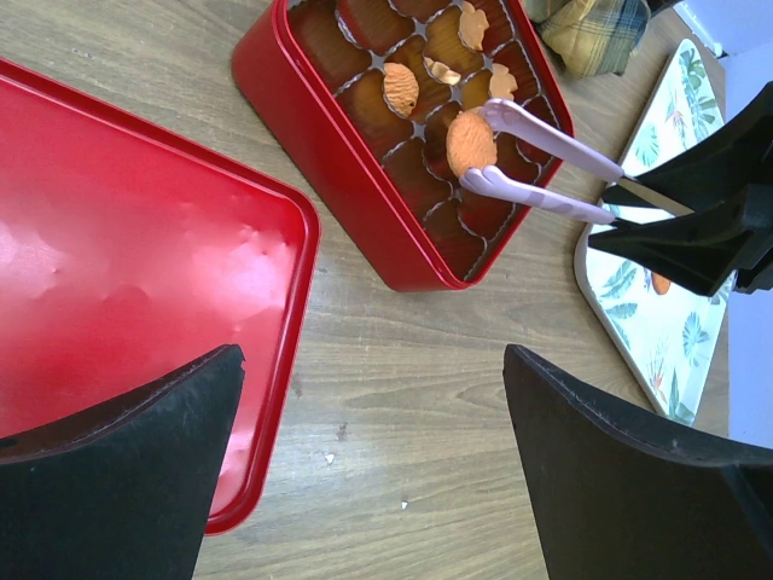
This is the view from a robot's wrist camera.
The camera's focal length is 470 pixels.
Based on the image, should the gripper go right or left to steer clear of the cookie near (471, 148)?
left
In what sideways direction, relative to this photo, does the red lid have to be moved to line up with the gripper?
right
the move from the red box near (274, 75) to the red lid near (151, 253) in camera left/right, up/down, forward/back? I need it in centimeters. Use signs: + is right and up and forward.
[-5.9, -8.8, -0.3]
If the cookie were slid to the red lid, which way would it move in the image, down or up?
down
